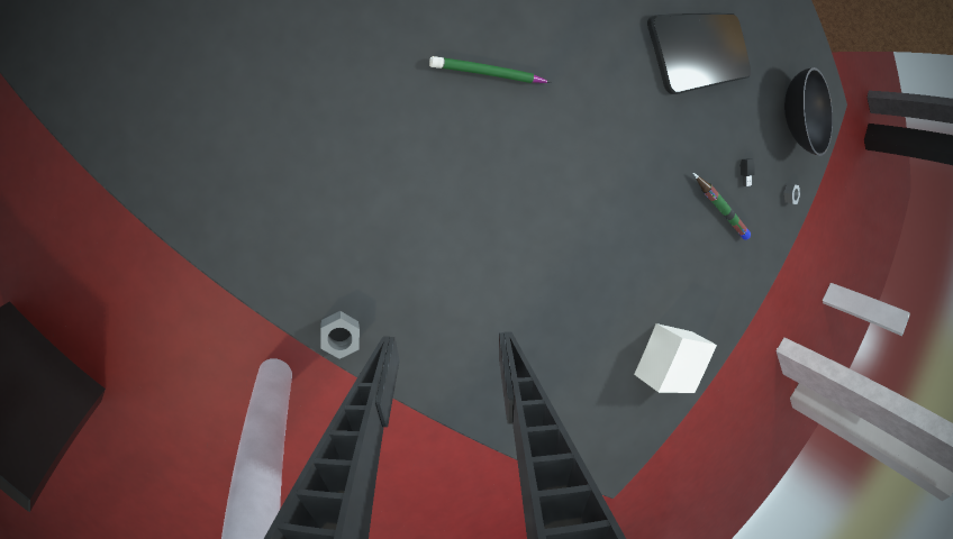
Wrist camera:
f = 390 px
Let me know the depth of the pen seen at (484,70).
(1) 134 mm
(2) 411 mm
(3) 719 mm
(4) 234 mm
4
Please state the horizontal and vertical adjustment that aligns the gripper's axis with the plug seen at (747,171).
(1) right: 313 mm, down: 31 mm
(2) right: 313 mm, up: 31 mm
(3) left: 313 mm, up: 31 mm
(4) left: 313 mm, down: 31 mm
2
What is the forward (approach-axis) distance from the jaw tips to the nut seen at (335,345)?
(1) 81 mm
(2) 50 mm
1
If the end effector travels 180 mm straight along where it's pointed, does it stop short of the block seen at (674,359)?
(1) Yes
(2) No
2
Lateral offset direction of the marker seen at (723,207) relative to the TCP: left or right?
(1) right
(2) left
1
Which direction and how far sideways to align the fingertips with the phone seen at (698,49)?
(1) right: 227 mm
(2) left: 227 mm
1
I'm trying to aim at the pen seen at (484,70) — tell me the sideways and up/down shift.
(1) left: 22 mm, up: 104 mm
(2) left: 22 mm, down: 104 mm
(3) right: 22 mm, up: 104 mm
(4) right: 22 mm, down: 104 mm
3
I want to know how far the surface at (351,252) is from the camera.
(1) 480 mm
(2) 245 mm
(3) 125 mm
2
